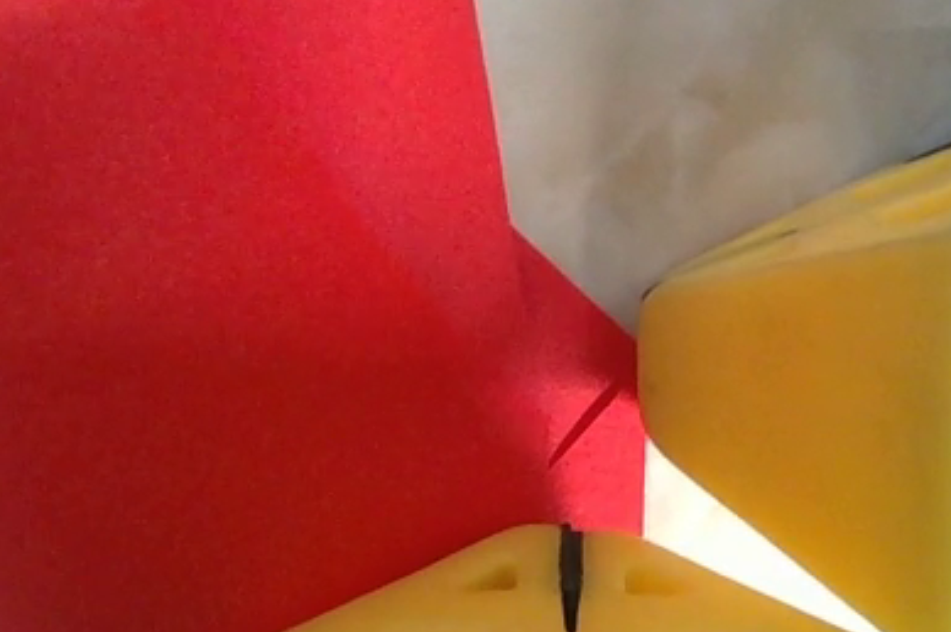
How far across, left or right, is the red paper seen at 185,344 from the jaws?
31 mm left
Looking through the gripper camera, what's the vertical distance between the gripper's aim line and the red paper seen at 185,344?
30 mm up
